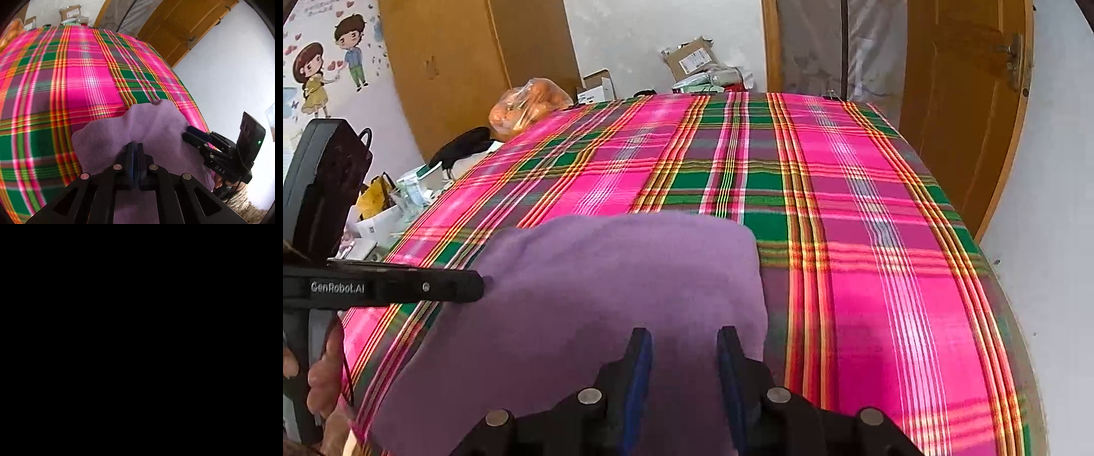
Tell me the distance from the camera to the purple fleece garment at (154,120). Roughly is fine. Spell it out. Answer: fifteen centimetres
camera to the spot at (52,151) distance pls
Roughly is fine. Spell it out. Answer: ten centimetres
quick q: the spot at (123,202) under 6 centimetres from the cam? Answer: no
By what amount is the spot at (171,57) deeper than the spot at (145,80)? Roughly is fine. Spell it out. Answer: seventy-five centimetres
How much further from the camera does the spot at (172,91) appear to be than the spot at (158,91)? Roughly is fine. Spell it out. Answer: five centimetres
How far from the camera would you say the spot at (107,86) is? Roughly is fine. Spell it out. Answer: nineteen centimetres
